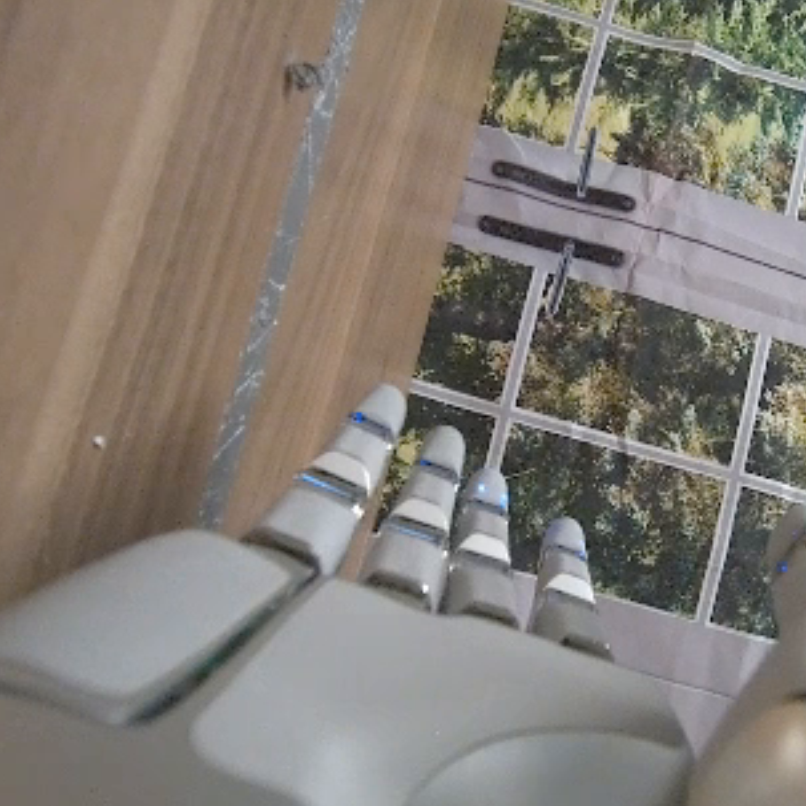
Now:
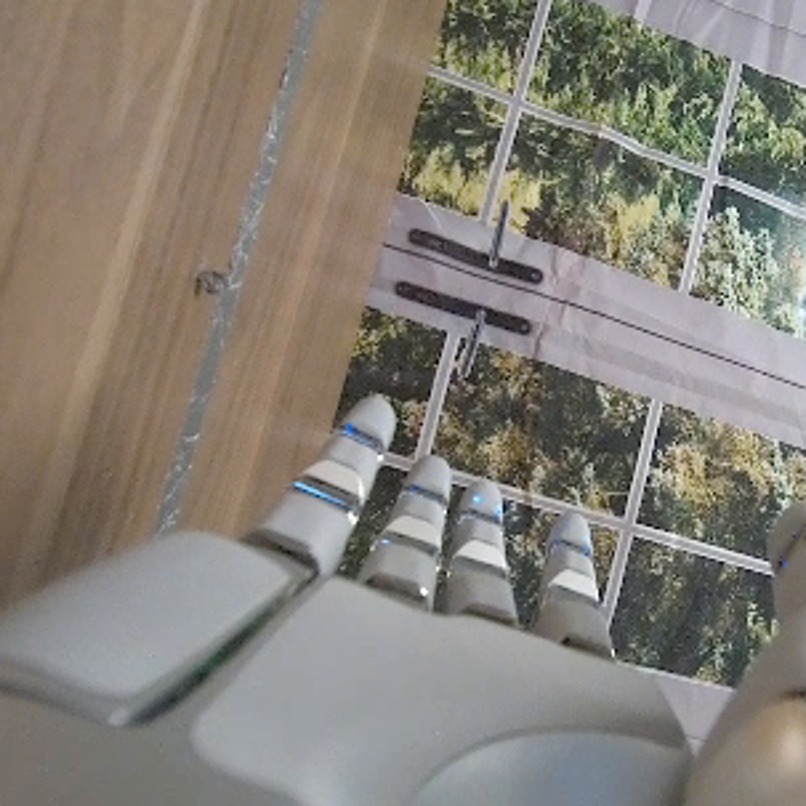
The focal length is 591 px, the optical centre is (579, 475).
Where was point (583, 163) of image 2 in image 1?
[676, 83]
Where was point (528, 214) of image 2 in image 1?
[617, 139]
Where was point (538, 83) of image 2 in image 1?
[625, 4]
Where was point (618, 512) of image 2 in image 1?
[724, 459]
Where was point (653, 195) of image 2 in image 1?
[752, 113]
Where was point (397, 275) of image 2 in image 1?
[480, 209]
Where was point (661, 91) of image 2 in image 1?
[758, 4]
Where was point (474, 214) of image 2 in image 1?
[561, 142]
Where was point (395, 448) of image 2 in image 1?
[477, 393]
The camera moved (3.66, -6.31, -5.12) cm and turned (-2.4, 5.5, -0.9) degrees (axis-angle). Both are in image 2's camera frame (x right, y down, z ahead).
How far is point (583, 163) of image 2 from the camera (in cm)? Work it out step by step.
Same point in image 1: (676, 83)
Lens distortion: small, but non-square pixels can throw off triangulation
Depth ≈ 55.9 cm
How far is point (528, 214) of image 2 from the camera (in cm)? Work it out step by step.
Same point in image 1: (617, 139)
Lens distortion: small, but non-square pixels can throw off triangulation
Depth ≈ 54.8 cm
